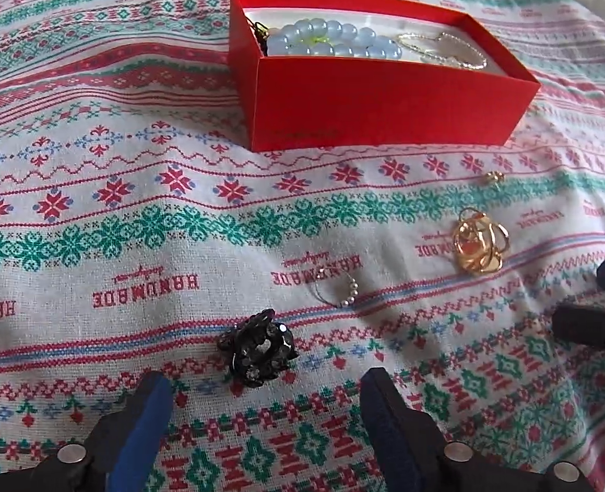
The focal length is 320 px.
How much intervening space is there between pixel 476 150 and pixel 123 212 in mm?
215

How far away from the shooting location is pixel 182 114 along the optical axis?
0.200 m

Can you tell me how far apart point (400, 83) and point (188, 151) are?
113 millimetres

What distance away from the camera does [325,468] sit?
10.7 centimetres

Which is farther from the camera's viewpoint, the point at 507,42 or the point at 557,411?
the point at 507,42

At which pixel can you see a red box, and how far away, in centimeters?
(378,103), 19.1 centimeters

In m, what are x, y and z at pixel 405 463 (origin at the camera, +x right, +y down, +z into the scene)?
(0.024, 0.048, 0.074)

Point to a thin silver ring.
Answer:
(335, 285)

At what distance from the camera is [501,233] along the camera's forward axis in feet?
0.633

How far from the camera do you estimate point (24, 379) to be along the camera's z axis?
104 mm

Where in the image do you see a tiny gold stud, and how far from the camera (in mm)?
(495, 176), 218 mm

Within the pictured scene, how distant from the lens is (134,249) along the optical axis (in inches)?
5.53

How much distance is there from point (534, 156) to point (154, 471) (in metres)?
0.304

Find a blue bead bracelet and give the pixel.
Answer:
(331,41)

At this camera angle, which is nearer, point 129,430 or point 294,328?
point 129,430

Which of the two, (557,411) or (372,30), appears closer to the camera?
(557,411)

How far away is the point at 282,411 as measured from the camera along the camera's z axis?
119mm

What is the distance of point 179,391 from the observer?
116 mm

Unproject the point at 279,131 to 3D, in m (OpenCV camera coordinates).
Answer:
(-0.011, -0.059, 0.192)

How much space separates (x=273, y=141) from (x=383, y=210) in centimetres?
6.7

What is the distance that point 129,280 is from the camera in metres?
0.134
